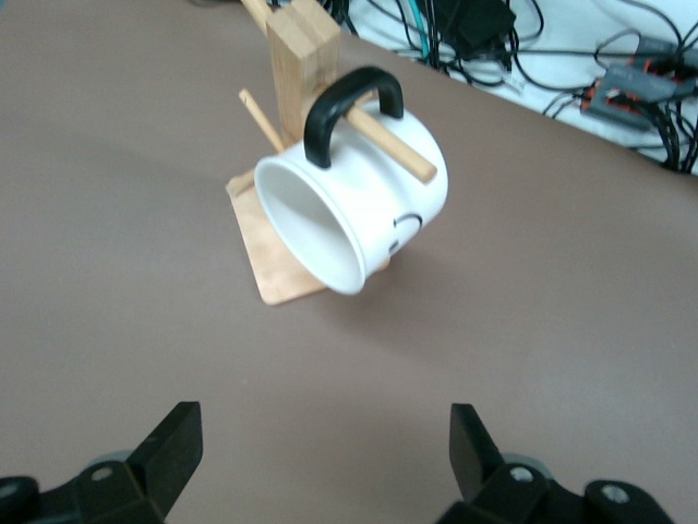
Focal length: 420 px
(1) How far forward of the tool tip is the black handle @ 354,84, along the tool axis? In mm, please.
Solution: Roughly 50 millimetres.
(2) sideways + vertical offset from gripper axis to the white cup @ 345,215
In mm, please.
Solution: To line the gripper up with the white cup @ 345,215 in its own frame, it should move 6 millimetres to the right and 83 millimetres up.
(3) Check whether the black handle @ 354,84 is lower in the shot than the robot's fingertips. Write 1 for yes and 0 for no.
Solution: 0.
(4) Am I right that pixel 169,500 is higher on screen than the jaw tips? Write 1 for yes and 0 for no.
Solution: 0.
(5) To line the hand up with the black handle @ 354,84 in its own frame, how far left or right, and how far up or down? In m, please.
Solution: Shift 0.011 metres to the right and 0.145 metres up.
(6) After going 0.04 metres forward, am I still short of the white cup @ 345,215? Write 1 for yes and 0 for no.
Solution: 1
